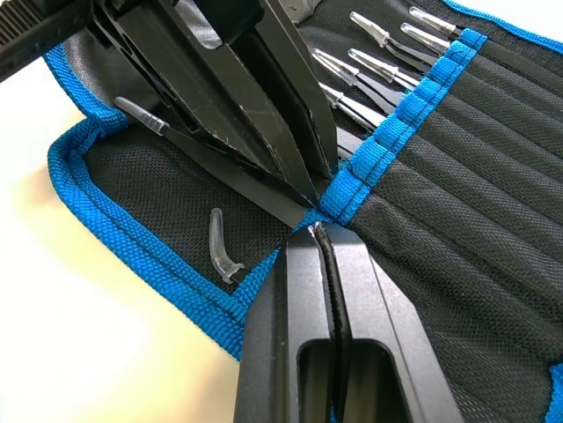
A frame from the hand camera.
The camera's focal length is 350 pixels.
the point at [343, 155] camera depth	12 centimeters
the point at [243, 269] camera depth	10 centimeters
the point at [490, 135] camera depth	13 centimeters
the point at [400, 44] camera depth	15 centimeters
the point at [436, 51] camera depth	15 centimeters
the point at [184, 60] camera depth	9 centimeters
